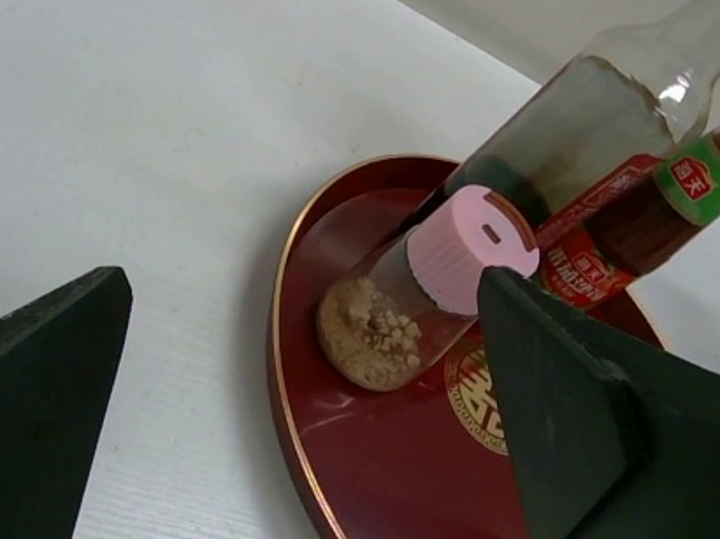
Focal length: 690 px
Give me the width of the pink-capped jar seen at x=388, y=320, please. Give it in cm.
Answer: ~5.2 cm
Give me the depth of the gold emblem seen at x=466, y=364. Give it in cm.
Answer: ~38.7 cm
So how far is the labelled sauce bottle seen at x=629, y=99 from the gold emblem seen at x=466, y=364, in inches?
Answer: ~6.8 in
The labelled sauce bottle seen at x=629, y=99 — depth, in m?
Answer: ~0.294 m
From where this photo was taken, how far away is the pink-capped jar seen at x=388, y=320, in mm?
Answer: ~312 mm
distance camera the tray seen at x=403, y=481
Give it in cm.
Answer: ~32.3 cm
